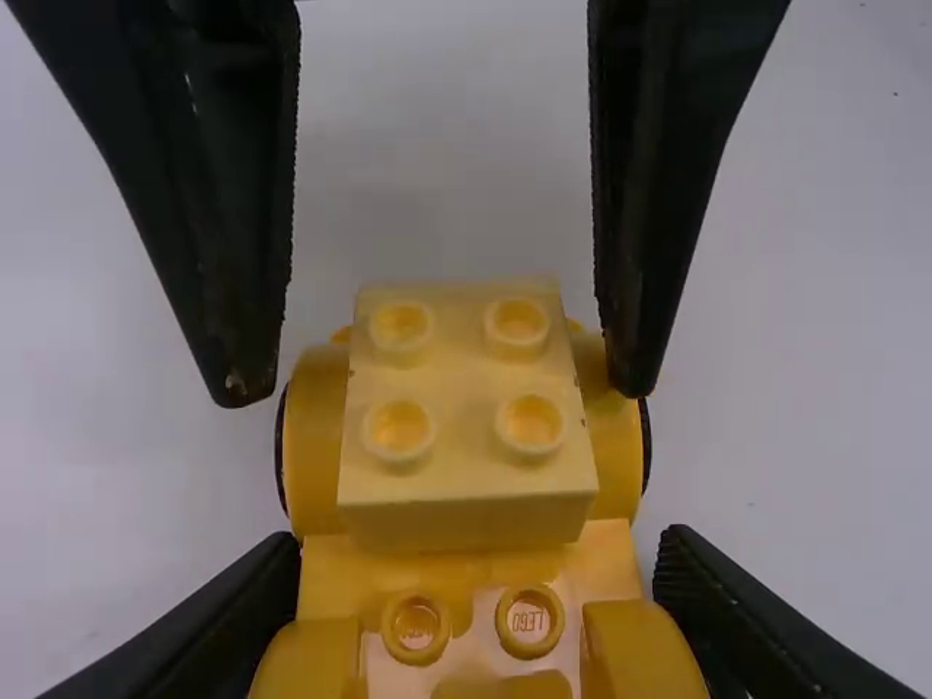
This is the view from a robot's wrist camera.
### How far apart sideways are the gripper tips and the yellow block located at [468, 450], and in what direction? Measure in centimeters. Just the number. Positive means right.
-0.2

